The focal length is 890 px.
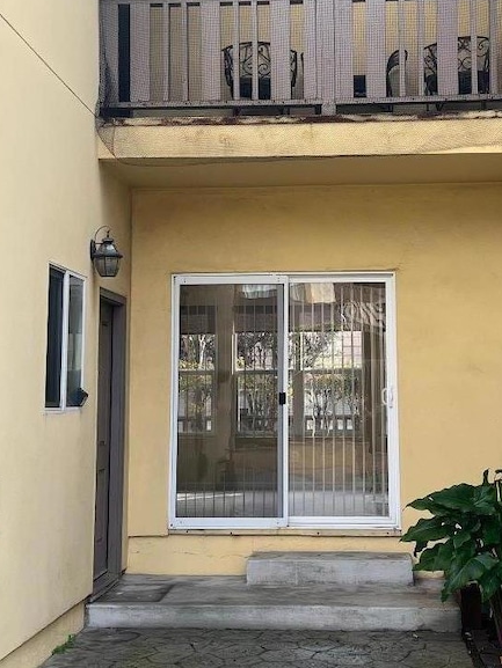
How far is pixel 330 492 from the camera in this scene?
649cm

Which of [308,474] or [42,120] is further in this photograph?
[308,474]

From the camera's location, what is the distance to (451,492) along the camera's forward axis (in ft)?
15.4

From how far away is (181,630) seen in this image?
5558 mm

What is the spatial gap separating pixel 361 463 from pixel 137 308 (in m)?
1.99

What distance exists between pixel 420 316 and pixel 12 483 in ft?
10.7

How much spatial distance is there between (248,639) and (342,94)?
11.1 feet

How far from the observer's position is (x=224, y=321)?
6670mm

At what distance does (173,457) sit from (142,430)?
1.00 ft

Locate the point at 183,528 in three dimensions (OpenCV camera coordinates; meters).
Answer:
(-0.48, 1.39, 6.52)

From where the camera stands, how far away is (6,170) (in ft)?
13.9

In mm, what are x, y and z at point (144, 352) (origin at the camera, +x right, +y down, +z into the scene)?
(-783, 133, 6638)

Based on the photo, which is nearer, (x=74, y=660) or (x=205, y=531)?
(x=74, y=660)

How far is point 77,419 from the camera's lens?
5.38 meters

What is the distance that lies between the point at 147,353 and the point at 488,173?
277 centimetres

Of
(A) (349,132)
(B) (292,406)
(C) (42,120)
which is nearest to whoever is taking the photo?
(C) (42,120)

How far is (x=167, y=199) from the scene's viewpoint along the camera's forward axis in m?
6.66

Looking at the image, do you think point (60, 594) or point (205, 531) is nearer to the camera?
point (60, 594)

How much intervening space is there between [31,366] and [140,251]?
2220 mm

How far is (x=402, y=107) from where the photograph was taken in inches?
236

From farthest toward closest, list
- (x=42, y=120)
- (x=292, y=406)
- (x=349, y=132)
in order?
(x=292, y=406)
(x=349, y=132)
(x=42, y=120)

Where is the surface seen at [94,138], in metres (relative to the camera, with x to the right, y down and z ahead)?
(-0.99, -1.24, 5.65)

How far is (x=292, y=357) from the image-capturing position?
21.7ft
